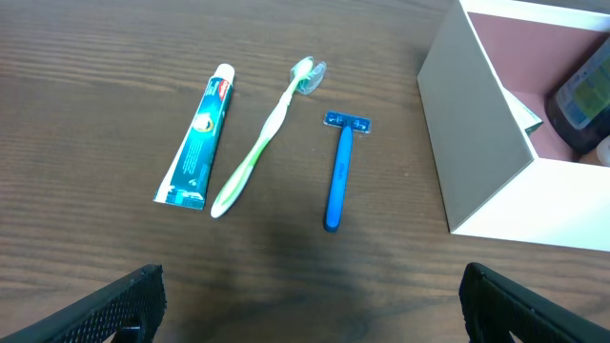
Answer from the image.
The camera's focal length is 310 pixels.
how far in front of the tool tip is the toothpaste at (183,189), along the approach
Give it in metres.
Roughly 0.120 metres.
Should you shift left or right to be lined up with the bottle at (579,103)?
Right, judging by the image.
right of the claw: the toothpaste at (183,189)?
no
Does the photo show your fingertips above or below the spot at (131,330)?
The fingertips appear above the spot at (131,330) in the photo.
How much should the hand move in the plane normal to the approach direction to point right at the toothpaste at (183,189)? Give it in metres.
Shift 0.087 metres to the left and 0.035 metres down.
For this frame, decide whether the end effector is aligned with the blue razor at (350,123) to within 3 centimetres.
no
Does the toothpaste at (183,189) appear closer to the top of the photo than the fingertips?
Yes.
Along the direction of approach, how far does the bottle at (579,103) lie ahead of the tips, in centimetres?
Still 21.4 centimetres.
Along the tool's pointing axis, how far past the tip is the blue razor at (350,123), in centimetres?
About 19.9 centimetres, forward only.
